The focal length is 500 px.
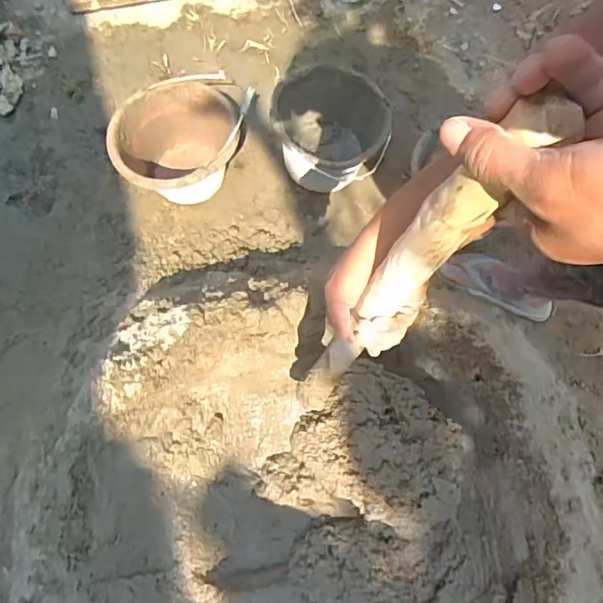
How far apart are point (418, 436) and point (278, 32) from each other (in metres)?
1.33

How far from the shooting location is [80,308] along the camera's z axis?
1.27 meters

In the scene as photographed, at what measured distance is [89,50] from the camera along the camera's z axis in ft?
5.19

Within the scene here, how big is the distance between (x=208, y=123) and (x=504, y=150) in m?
1.25

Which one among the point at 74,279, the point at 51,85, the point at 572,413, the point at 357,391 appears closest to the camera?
the point at 357,391

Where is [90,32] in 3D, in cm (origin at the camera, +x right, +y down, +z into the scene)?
(-68.3, -87.4, 161.3)

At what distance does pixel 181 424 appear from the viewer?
1.00m

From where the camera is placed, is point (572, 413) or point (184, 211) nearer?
point (572, 413)

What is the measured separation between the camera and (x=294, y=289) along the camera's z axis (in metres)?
0.93

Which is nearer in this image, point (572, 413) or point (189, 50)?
point (572, 413)

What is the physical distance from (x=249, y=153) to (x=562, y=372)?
3.215ft

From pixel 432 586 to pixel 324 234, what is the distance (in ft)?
2.58

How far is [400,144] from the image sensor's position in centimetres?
128.8

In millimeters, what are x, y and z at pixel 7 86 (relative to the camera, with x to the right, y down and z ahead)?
(-889, -652, 1519)

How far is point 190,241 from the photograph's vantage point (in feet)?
4.29

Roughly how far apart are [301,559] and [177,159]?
103.8 centimetres

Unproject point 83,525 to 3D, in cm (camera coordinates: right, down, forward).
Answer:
(-35.9, 36.9, 86.3)

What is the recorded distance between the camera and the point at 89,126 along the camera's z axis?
4.767 feet

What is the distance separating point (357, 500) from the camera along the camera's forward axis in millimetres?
742

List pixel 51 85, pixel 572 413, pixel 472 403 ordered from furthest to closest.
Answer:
1. pixel 51 85
2. pixel 572 413
3. pixel 472 403

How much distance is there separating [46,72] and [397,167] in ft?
3.70

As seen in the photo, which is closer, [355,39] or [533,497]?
[533,497]

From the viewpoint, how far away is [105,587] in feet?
2.78
